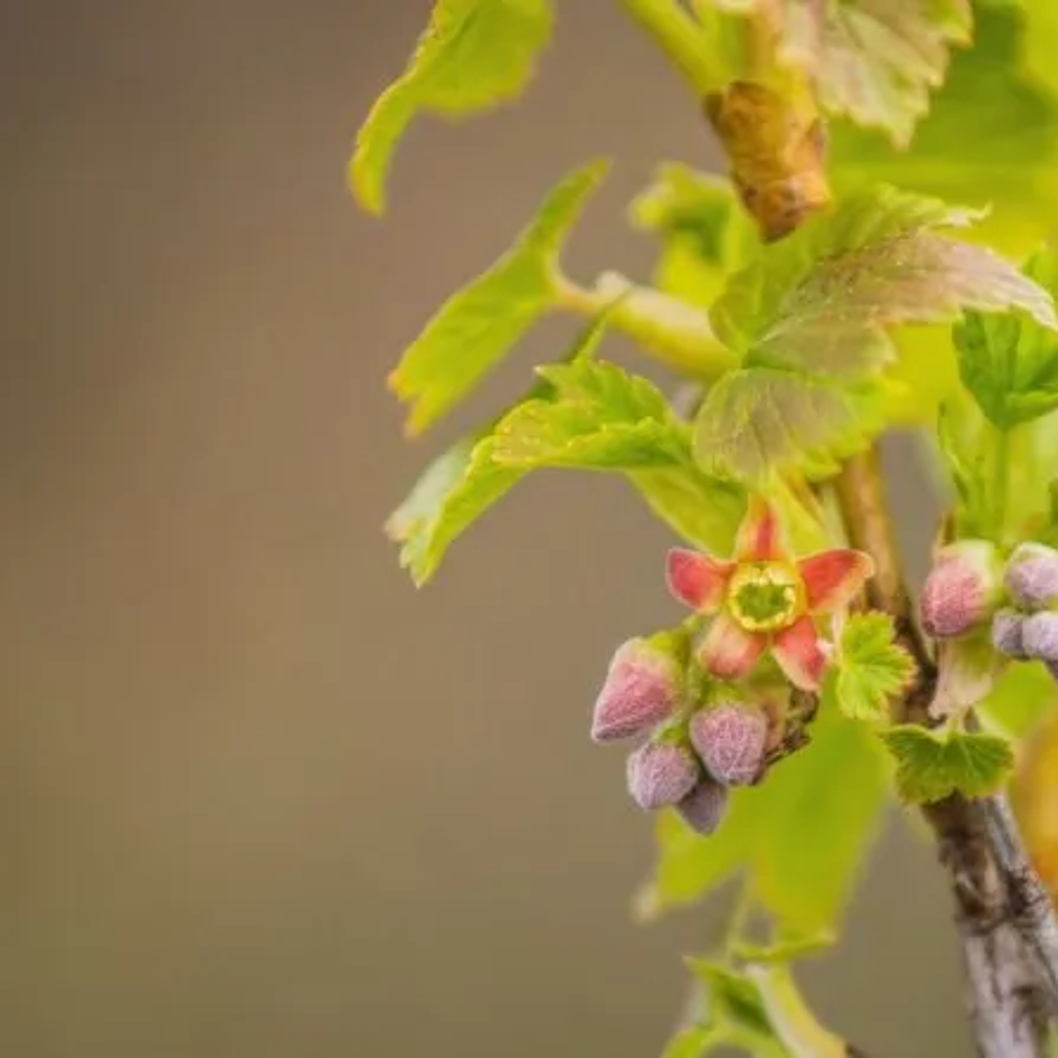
Query: need distance the leaf stem seen at x=654, y=323 to the pink flower seen at x=765, y=600
No need to be exact.
Result: Approximately 2 cm
Query: Need depth of the pink flower seen at x=765, y=600 from the camera. No need to be exact.
Result: Approximately 12 cm
